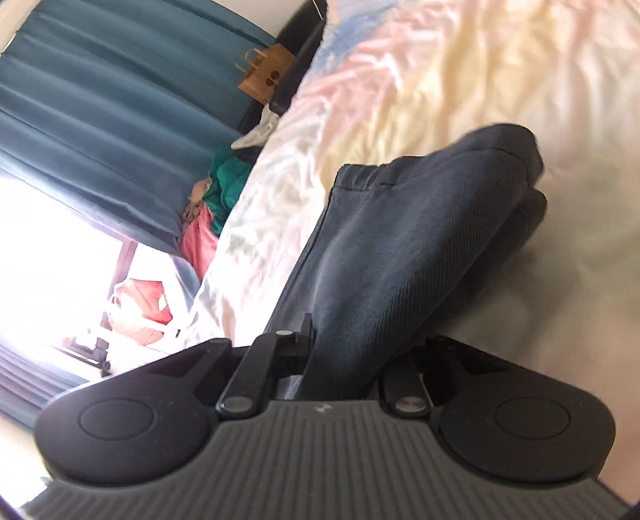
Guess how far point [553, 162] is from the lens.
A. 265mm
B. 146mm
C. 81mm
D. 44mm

B. 146mm

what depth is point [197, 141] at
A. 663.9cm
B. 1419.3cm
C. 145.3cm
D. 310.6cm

C. 145.3cm

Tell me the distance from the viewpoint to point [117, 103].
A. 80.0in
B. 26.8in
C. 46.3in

C. 46.3in

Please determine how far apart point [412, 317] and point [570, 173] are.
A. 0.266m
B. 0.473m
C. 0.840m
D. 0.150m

D. 0.150m

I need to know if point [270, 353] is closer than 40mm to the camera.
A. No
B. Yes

A. No

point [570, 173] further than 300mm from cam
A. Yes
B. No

B. No

